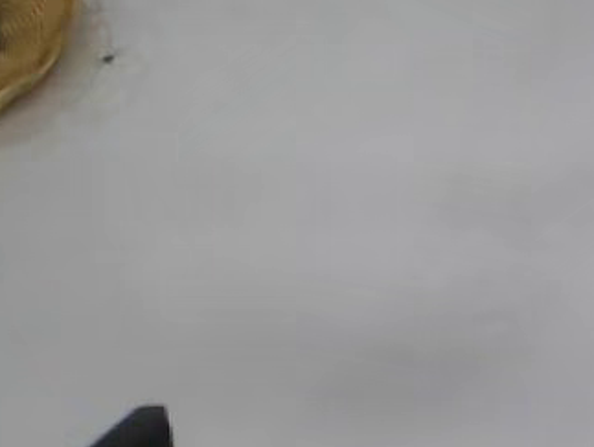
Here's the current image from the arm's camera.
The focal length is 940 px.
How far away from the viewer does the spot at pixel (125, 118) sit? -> Maybe 42 centimeters.
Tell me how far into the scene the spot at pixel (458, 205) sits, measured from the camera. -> It's 37 centimeters away.
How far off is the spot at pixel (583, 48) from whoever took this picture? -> Close to 39 centimeters.
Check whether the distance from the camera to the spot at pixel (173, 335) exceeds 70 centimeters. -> No.
